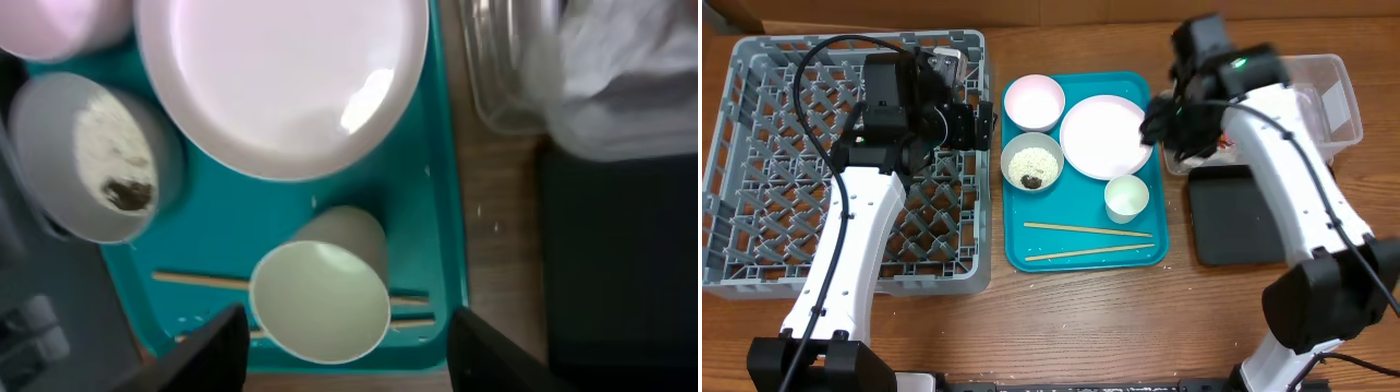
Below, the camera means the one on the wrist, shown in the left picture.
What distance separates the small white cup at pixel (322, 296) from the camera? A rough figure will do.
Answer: 222mm
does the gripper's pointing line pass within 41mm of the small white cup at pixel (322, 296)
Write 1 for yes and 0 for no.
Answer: 0
